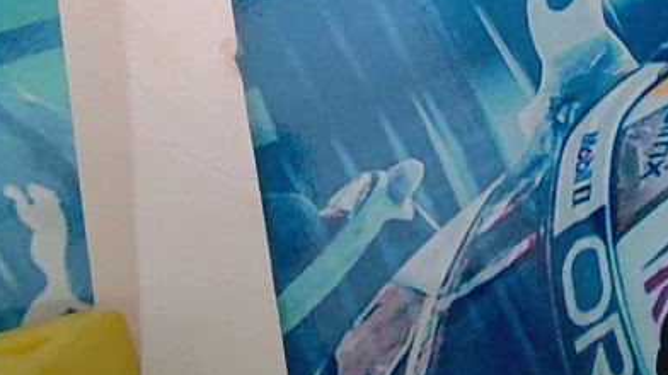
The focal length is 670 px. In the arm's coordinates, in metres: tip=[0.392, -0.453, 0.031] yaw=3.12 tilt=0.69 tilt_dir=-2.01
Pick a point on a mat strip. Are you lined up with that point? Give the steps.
Mat strip: at (152, 28)
Spot straight below the gripper: (380, 333)
Error right in the picture ~ -0.035 m
Error up in the picture ~ 0.045 m
Picture right, in the arm's axes = (cos(yaw), sin(yaw)) = (cos(3.12), sin(3.12)) = (-1.000, 0.022)
Picture up, in the arm's axes = (-sin(yaw), cos(yaw)) = (-0.022, -1.000)
Move = error right * picture right + error up * picture up = -0.035 * (-1.000, 0.022) + 0.045 * (-0.022, -1.000) = (0.034, -0.046) m
New position = tip + move = (0.392, -0.453) + (0.034, -0.046) = (0.426, -0.499) m
Distance to move = sqrt(0.034**2 + (-0.046)**2) = 0.057 m
Lined up (within 0.02 m)? 0.057 >= 0.02, so no
